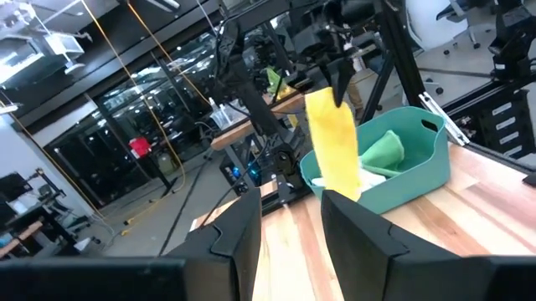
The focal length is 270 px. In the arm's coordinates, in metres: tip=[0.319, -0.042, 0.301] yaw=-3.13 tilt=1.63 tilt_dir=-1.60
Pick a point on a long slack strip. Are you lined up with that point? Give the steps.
Long slack strip: at (335, 146)
Spot straight below the gripper: below the picture
Gap right in the picture ≈ 0.059 m
Gap up in the picture ≈ 0.372 m
Picture right, in the arm's axes = (cos(yaw), sin(yaw)) = (cos(-3.13), sin(-3.13)) = (-1.000, -0.012)
Picture up, in the arm's axes = (-sin(yaw), cos(yaw)) = (0.012, -1.000)
Move = gap right * picture right + gap up * picture up = 0.059 * (-1.000, -0.012) + 0.372 * (0.012, -1.000) = (-0.055, -0.373) m
Goal = tip + move = (0.319, -0.042) + (-0.055, -0.373) = (0.264, -0.415) m
Distance to move = sqrt((-0.055)^2 + (-0.373)^2) = 0.377 m
Lined up (within 0.02 m)? 0.377 >= 0.02, so no
